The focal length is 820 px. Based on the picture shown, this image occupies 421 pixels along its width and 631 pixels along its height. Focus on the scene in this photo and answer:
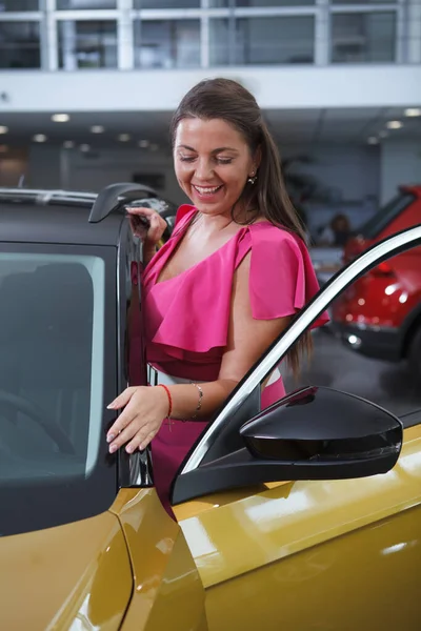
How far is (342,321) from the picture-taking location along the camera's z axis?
19.4ft

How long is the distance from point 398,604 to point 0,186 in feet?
4.49

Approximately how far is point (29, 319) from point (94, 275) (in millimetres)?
149

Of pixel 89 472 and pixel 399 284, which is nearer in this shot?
pixel 89 472

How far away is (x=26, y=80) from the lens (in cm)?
1285

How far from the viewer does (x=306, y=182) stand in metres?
20.3

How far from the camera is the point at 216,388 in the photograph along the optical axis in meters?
1.41

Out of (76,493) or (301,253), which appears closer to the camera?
(76,493)

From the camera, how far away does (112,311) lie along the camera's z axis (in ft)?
4.51

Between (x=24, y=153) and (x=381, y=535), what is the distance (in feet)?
66.1

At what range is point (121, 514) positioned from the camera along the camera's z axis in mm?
1132

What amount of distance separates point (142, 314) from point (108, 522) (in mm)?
487

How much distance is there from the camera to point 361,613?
127cm

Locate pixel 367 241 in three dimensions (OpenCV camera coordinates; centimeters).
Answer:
(117, -55, 611)

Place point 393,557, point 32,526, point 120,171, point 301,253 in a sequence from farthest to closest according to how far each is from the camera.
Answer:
point 120,171, point 301,253, point 393,557, point 32,526

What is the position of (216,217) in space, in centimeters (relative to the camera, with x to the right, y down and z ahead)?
(1, -20, 167)

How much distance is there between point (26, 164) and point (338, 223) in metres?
9.00

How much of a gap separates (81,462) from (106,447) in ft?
0.16

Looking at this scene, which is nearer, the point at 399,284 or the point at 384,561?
the point at 384,561

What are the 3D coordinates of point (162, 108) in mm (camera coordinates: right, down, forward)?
(-747, -3226, 12797)

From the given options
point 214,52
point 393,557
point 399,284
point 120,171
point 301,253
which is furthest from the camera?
point 120,171

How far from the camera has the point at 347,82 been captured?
40.6ft

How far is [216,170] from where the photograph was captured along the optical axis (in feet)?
5.17
